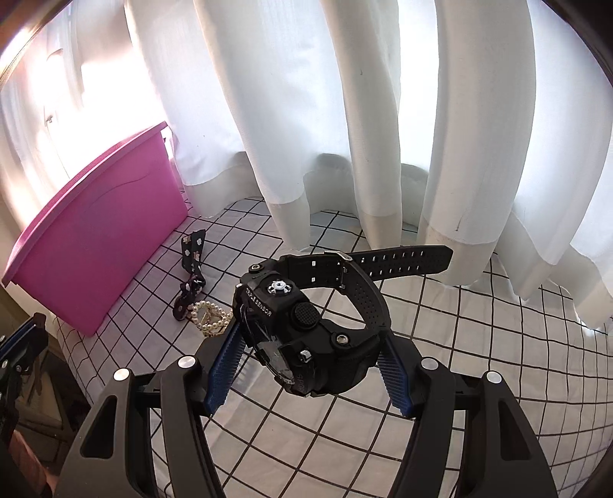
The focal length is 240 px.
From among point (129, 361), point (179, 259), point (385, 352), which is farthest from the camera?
point (179, 259)

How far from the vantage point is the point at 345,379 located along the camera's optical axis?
0.081 metres

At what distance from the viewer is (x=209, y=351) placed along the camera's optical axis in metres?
0.083

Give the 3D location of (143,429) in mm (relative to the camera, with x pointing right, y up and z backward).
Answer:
(-56, -58, -49)

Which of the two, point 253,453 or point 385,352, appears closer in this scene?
point 385,352

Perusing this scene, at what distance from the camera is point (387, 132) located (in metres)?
0.167

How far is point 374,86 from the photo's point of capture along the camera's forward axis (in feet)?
0.451

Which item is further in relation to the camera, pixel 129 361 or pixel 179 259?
pixel 179 259

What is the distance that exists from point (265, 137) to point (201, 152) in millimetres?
172

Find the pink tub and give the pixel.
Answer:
[95,245]

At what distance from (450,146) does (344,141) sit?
0.154m

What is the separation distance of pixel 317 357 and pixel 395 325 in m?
0.174

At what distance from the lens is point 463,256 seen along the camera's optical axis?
7.85 inches

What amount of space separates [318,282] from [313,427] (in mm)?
136

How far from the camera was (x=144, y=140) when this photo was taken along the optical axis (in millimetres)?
248

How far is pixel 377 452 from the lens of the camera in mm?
140

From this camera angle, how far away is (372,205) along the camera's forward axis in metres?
0.222

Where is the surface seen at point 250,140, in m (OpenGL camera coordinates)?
(-0.058, 0.120, -0.212)
